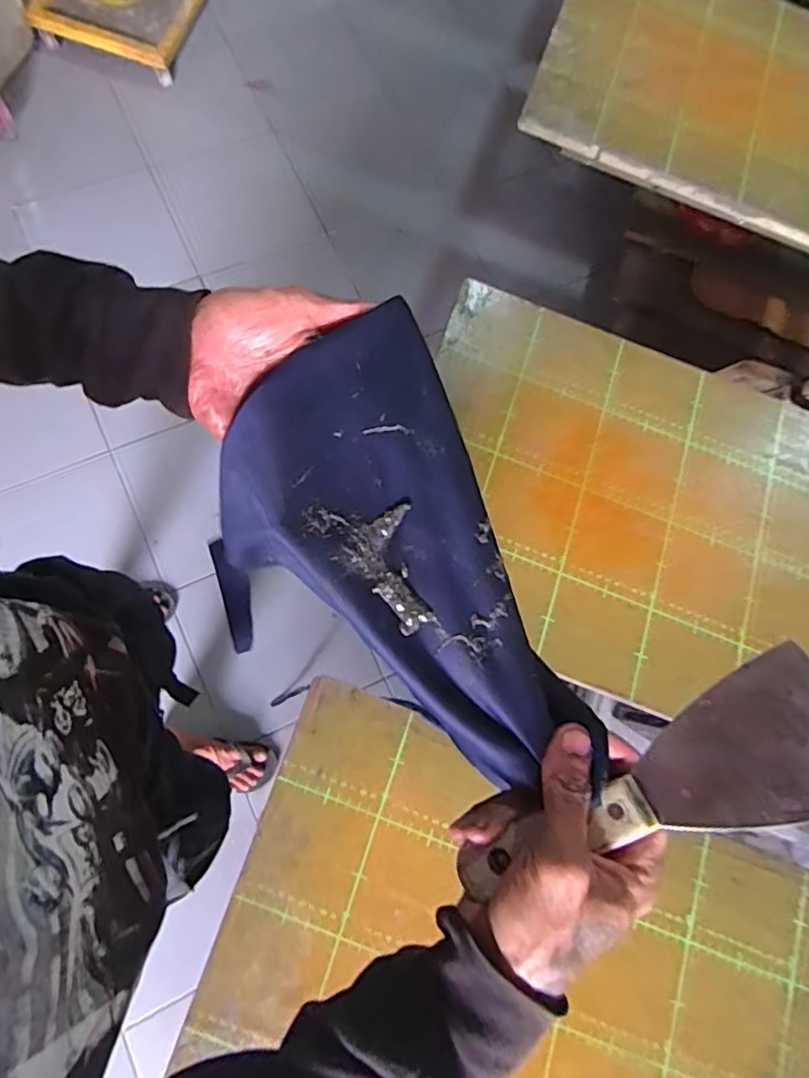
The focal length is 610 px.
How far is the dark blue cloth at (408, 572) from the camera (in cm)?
33.1
